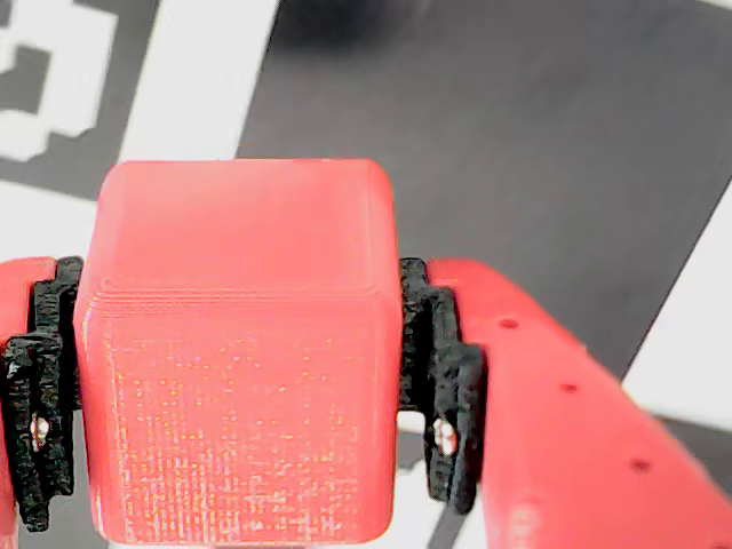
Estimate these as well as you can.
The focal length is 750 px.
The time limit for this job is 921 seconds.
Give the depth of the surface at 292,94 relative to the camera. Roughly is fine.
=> 11 centimetres
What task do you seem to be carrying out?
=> I seem to be gripping a red cube to pick it up or move it.
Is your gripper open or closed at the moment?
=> It is partly open, with its fingers closed around an object between them.
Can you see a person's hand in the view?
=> No, there is no person's hand in view.
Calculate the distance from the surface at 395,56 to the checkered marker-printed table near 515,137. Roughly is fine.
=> 2 centimetres
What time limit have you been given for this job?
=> The time limit is 921 seconds.
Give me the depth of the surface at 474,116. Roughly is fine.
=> 11 centimetres
